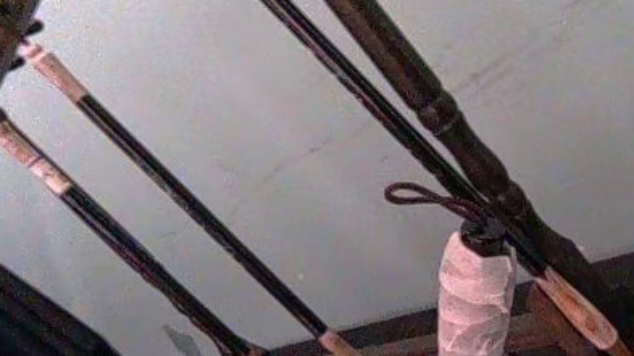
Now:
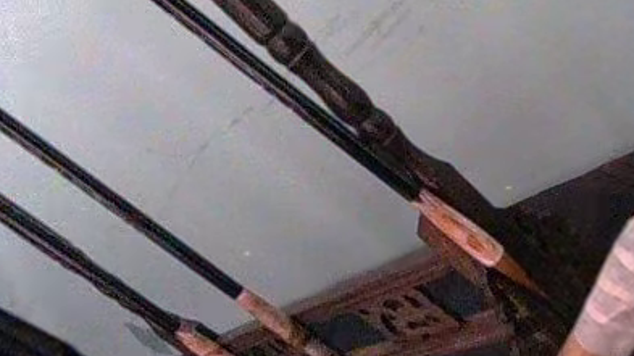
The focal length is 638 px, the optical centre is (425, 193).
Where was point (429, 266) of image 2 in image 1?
[527, 335]
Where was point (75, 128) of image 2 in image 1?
[153, 134]
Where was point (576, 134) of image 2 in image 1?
out of view
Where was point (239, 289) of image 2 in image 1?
[323, 328]
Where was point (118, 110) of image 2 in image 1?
[200, 123]
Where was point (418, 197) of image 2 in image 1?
[543, 274]
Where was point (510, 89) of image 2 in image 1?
[601, 154]
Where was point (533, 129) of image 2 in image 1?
[617, 195]
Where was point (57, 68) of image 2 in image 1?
[148, 77]
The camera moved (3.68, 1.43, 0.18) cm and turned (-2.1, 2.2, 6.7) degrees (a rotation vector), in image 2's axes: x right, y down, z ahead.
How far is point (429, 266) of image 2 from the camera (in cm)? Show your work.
Same point in image 1: (527, 335)
Lens distortion: small
Without the rotation = (527, 335) rotated by (2.1, -2.2, -6.7) degrees = (516, 299)
Disparity in x = 516 - 429 = 87 px
Pixels from centre = 516 - 425 = 91 px
Depth = (focal length * move right - pixels from centre * move ahead) / disparity = (638 * 3.68 - 91 * 0.18) / 87 = (2347.84 - 16.38) / 87 = 2331.46 / 87 = 26.8 cm
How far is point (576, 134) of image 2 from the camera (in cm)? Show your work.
Same point in image 1: out of view, so can't triangulate
Depth ~ 40.2 cm
